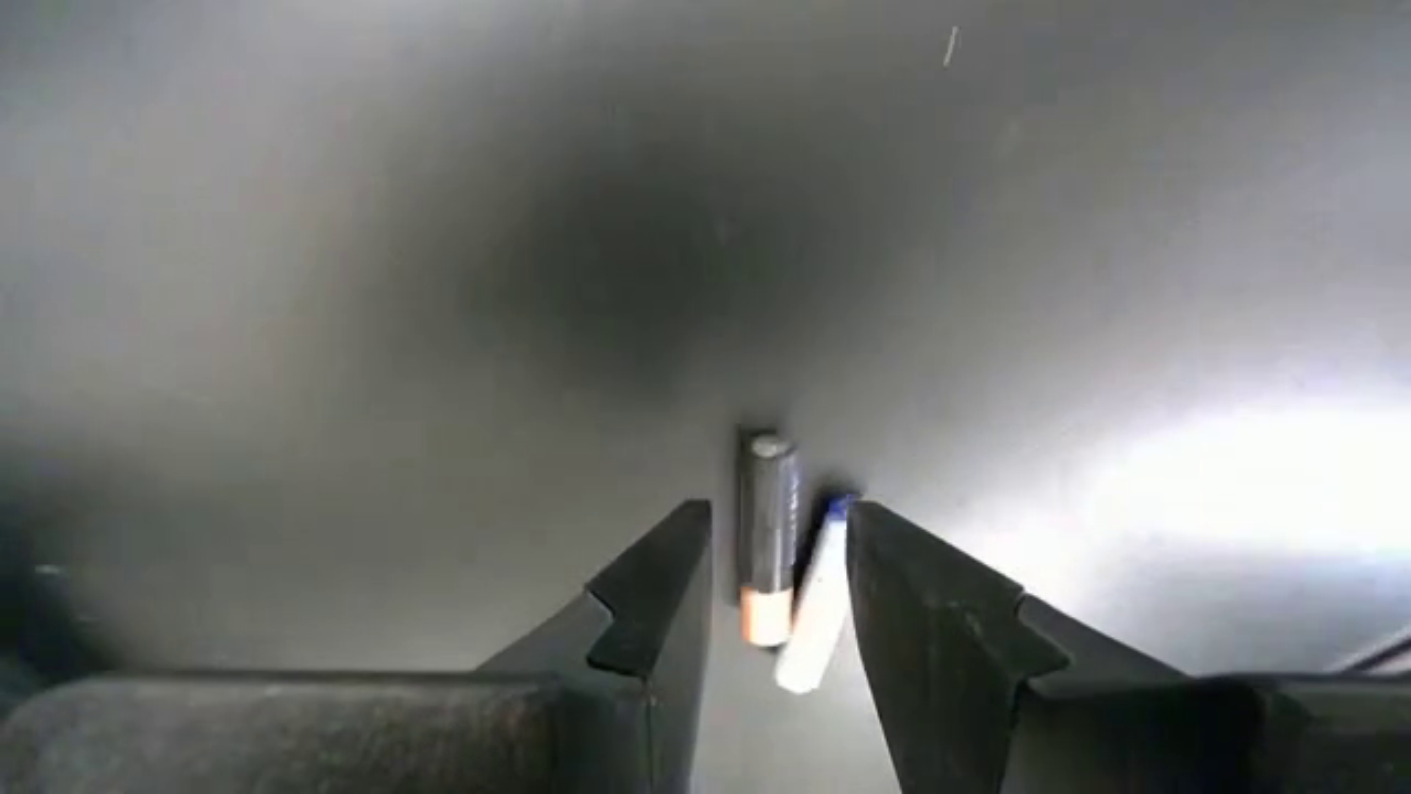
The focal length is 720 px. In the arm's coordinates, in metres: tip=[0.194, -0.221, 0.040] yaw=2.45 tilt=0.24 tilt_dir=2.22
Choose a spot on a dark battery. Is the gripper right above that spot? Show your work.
Dark battery: pixel (768, 530)
Where the gripper would land: (717, 426)
Gap right in the picture: about 0.009 m
Gap up in the picture: about -0.022 m
Picture right, in the arm's axes = (cos(yaw), sin(yaw)) = (cos(2.45), sin(2.45)) = (-0.770, 0.638)
Picture up, in the arm's axes = (-sin(yaw), cos(yaw)) = (-0.638, -0.770)
Move = gap right * picture right + gap up * picture up = 0.009 * (-0.770, 0.638) + (-0.022) * (-0.638, -0.770) = (0.007, 0.023) m
Goal = tip + move = (0.194, -0.221) + (0.007, 0.023) = (0.201, -0.198) m
Distance to move = sqrt(0.007^2 + 0.023^2) = 0.024 m
Lined up (within 0.02 m)? 0.024 >= 0.02, so no
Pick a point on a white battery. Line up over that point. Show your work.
White battery: pixel (814, 601)
Where the gripper would land: (717, 426)
Gap right in the picture: about 0.021 m
Gap up in the picture: about -0.042 m
Picture right, in the arm's axes = (cos(yaw), sin(yaw)) = (cos(2.45), sin(2.45)) = (-0.770, 0.638)
Picture up, in the arm's axes = (-sin(yaw), cos(yaw)) = (-0.638, -0.770)
Move = gap right * picture right + gap up * picture up = 0.021 * (-0.770, 0.638) + (-0.042) * (-0.638, -0.770) = (0.011, 0.046) m
Goal = tip + move = (0.194, -0.221) + (0.011, 0.046) = (0.205, -0.175) m
Distance to move = sqrt(0.011^2 + 0.046^2) = 0.047 m
Already lined up (within 0.02 m)? 0.047 >= 0.02, so no
